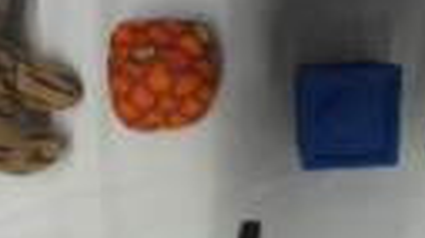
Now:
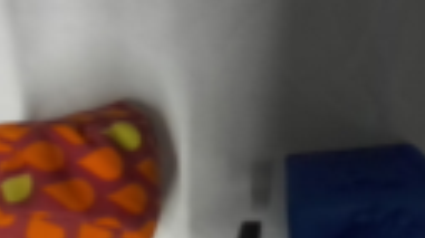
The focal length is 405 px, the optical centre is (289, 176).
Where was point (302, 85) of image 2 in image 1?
[307, 16]
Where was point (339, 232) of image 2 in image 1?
[328, 93]
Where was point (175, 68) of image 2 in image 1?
[226, 1]
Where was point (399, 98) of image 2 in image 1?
[369, 28]
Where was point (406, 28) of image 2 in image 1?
out of view
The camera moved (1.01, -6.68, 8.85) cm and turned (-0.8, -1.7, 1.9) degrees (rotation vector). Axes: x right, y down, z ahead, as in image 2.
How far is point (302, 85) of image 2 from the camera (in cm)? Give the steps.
Same point in image 1: (307, 16)
Lens distortion: small
Without the rotation = (307, 16) rotated by (0.8, 1.7, -1.9) degrees = (314, 8)
Parallax in y = 8 − 85 = -77 px
Pixels from centre = 8 − 176 = -168 px
Depth = (focal length × move down − pixels from centre × move ahead) ÷ parallax = (405 × (-6.68) − (-168) × 8.85) ÷ (-77) = (-2705.4 − (-1486.8)) ÷ (-77) = -1218.6 ÷ (-77) = 15.8 cm
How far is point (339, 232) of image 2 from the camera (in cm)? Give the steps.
Same point in image 1: (328, 93)
Lens distortion: small
Without the rotation = (328, 93) rotated by (0.8, 1.7, -1.9) degrees = (337, 85)
Parallax in y = 85 − 232 = -147 px
Pixels from centre = 85 − 176 = -91 px
Depth = (focal length × move down − pixels from centre × move ahead) ÷ parallax = (405 × (-6.68) − (-91) × 8.85) ÷ (-147) = (-2705.4 − (-805.35)) ÷ (-147) = -1900.05 ÷ (-147) = 12.9 cm
